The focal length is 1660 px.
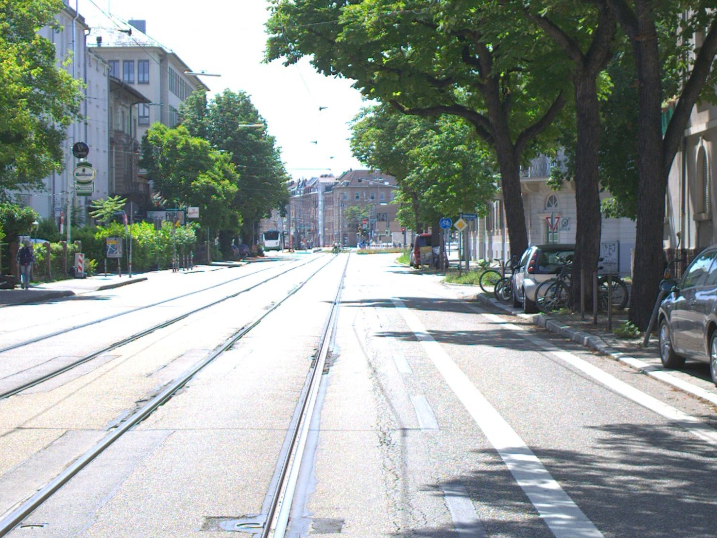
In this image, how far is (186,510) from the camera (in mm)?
9374

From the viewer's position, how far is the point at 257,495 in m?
9.81

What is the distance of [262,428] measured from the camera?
13184mm

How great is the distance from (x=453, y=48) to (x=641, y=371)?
29353 millimetres

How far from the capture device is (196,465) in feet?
36.4

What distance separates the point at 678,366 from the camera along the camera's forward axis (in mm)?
19527

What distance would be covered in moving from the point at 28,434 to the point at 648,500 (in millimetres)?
5220

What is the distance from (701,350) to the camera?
19260 millimetres

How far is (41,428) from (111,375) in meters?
4.94

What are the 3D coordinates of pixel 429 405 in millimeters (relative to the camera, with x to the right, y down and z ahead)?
(636, 1212, 14921)

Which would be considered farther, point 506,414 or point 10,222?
point 10,222

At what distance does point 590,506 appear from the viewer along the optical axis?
9.66 meters

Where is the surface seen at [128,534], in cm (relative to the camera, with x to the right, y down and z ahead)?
(-120, 137, 864)

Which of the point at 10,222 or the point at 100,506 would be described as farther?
the point at 10,222

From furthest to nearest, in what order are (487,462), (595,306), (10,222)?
(10,222) > (595,306) > (487,462)

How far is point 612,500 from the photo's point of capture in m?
9.93

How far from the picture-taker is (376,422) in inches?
540

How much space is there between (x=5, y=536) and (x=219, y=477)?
216cm

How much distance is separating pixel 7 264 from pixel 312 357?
3452cm

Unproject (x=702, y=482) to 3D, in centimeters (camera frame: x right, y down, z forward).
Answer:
(222, 137, 1073)

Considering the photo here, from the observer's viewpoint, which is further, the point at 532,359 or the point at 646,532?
the point at 532,359

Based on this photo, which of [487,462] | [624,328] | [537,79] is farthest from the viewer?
[537,79]

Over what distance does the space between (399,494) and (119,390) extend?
6.92 meters
